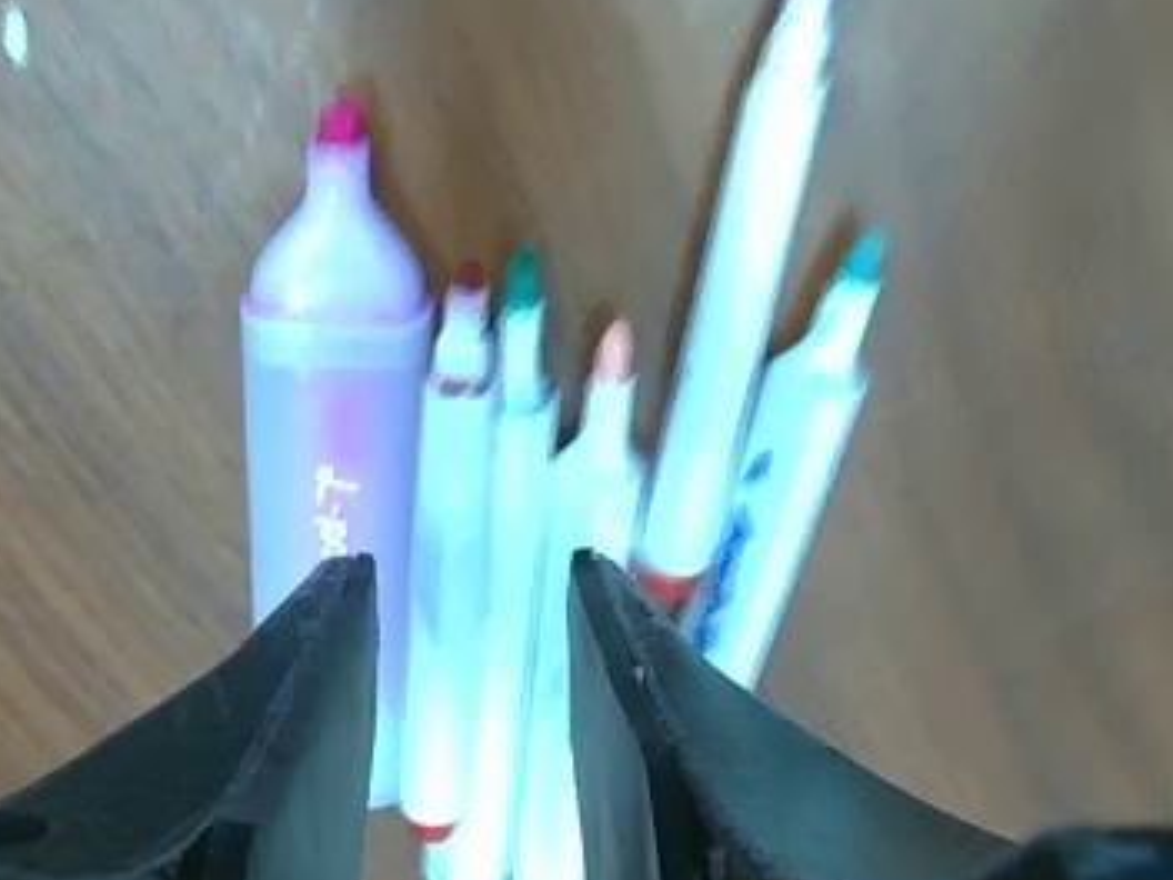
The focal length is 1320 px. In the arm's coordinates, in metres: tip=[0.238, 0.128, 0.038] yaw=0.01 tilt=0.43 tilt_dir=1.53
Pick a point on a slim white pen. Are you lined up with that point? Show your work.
Slim white pen: pixel (464, 868)
Spot straight below the gripper: (465, 473)
Error right in the image ~ 0.000 m
Error up in the image ~ -0.067 m
Image right, in the arm's axes = (cos(yaw), sin(yaw)) = (cos(0.01), sin(0.01)) = (1.000, 0.010)
Image up, in the arm's axes = (-sin(yaw), cos(yaw)) = (-0.010, 1.000)
Move = error right * image right + error up * image up = 0.000 * (1.000, 0.010) + (-0.067) * (-0.010, 1.000) = (0.001, -0.067) m
New position = tip + move = (0.238, 0.128) + (0.001, -0.067) = (0.239, 0.061) m
Distance to move = sqrt(0.001**2 + (-0.067)**2) = 0.067 m
Lined up (within 0.02 m)? 0.067 >= 0.02, so no
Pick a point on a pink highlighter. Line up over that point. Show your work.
Pink highlighter: pixel (338, 308)
Spot straight below the gripper: (465, 473)
Error right in the image ~ -0.015 m
Error up in the image ~ 0.025 m
Image right, in the arm's axes = (cos(yaw), sin(yaw)) = (cos(0.01), sin(0.01)) = (1.000, 0.010)
Image up, in the arm's axes = (-sin(yaw), cos(yaw)) = (-0.010, 1.000)
Move = error right * image right + error up * image up = -0.015 * (1.000, 0.010) + 0.025 * (-0.010, 1.000) = (-0.015, 0.025) m
New position = tip + move = (0.238, 0.128) + (-0.015, 0.025) = (0.223, 0.153) m
Distance to move = sqrt((-0.015)**2 + 0.025**2) = 0.029 m
Lined up before moving (within 0.02 m)? 0.029 >= 0.02, so no
